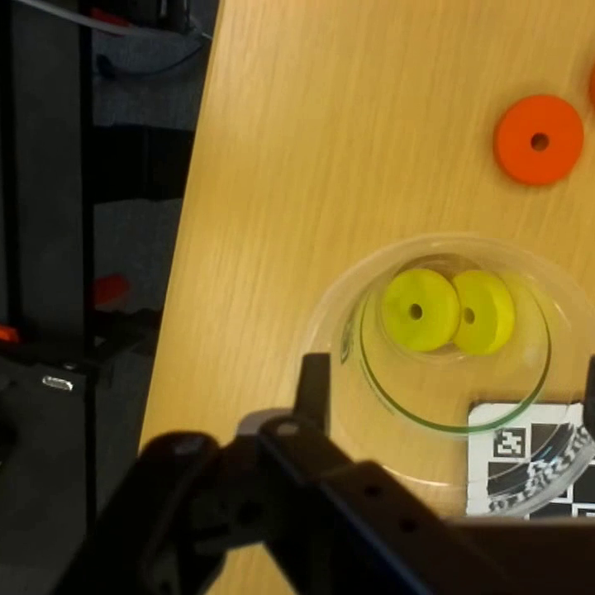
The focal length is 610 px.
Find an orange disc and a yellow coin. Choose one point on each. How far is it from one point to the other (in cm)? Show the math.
Orange disc: at (540, 126), depth ≈ 25.4 cm
Yellow coin: at (418, 304), depth ≈ 27.6 cm
Gap in the image plane ≈ 8.9 cm
Depth gap = 27.6 - 25.4 = 2.2 cm
Straight-line distance = √(gap in the image plane² + depth gap²) = √(8.9² + 2.2²) = 9.2 cm
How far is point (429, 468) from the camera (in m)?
0.308
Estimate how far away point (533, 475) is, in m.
0.292
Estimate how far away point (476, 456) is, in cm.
29.4
